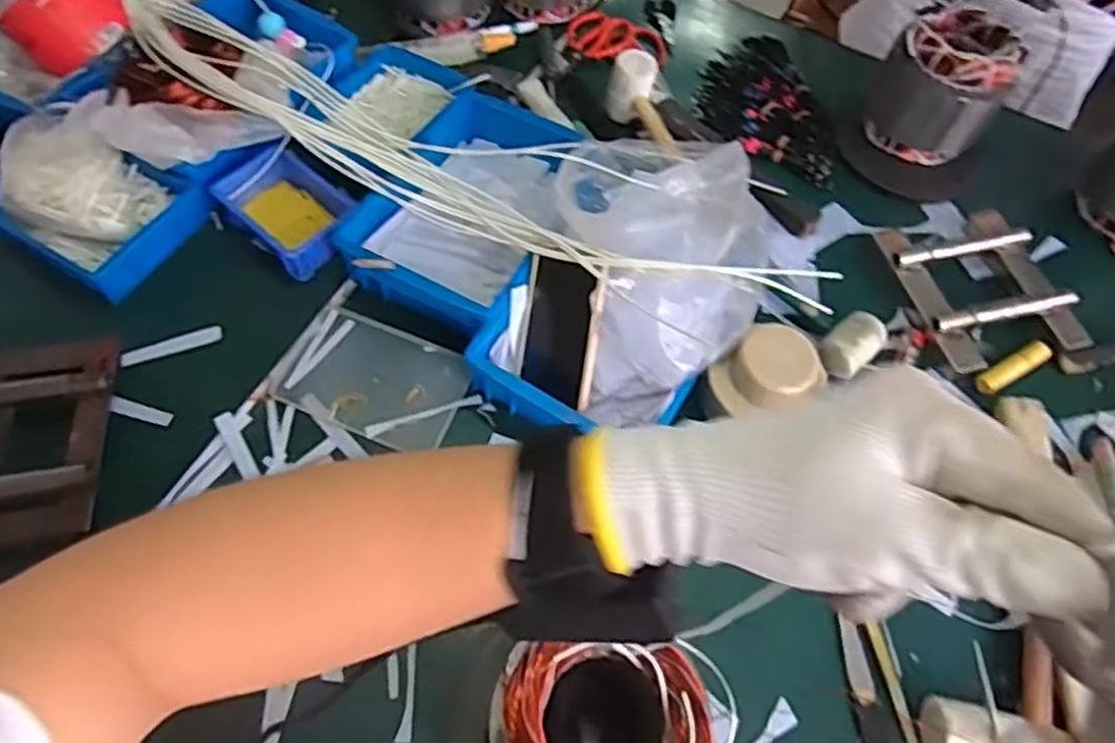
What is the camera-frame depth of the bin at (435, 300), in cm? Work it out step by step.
Opposite edges: (501, 99), (396, 303)
Physical span across the view: about 26.6 cm
Apparent span = sqrt((501 - 396)^2 + (303 - 99)^2) = 229 px
Focal length: about 750 px
Distance from the camera = focal length * physical span / apparent span = 750 * 26.6 / 229 = 87.1 cm
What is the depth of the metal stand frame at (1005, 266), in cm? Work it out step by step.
Opposite edges: (876, 235), (1093, 342)
Physical span across the view: about 28.6 cm
Apparent span = sqrt((1093 - 876)^2 + (342 - 235)^2) = 242 px
Distance from the camera = focal length * physical span / apparent span = 750 * 28.6 / 242 = 88.6 cm
